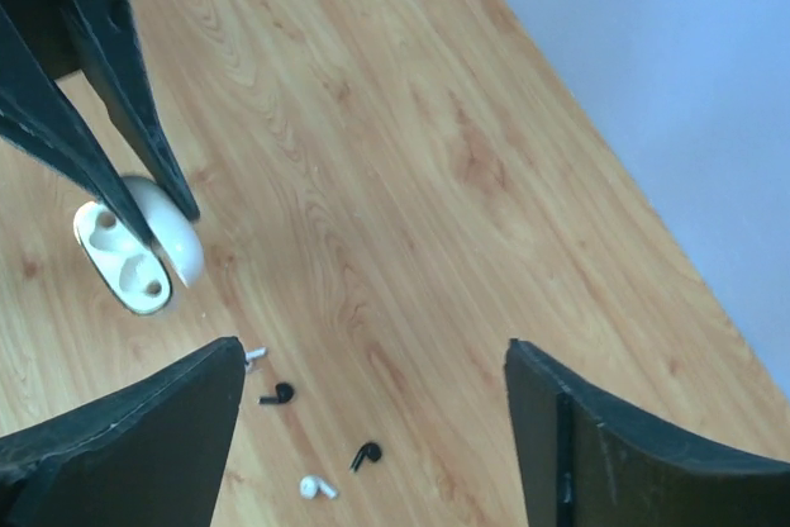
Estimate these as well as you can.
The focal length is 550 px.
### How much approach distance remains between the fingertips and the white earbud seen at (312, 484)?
approximately 3.2 inches

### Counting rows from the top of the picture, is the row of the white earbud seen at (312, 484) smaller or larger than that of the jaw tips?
larger

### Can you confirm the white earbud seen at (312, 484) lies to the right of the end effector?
no

